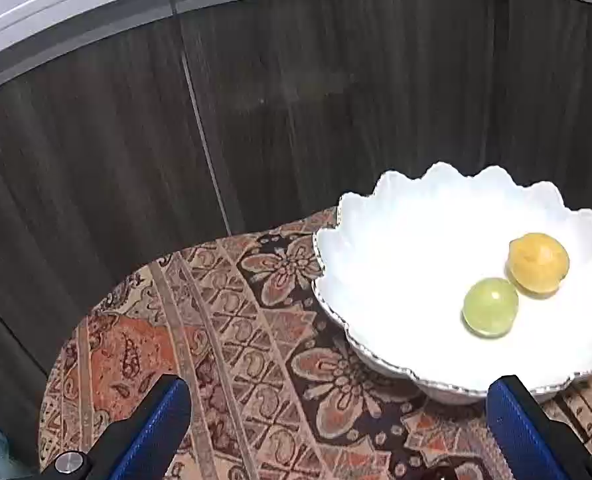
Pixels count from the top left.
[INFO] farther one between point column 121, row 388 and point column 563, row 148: point column 563, row 148
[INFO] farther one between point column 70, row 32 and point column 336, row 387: point column 70, row 32
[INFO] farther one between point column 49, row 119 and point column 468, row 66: point column 468, row 66
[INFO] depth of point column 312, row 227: 47.4 centimetres
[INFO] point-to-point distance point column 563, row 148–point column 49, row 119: 64.6 centimetres
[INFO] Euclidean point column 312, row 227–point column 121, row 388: 27.3 centimetres
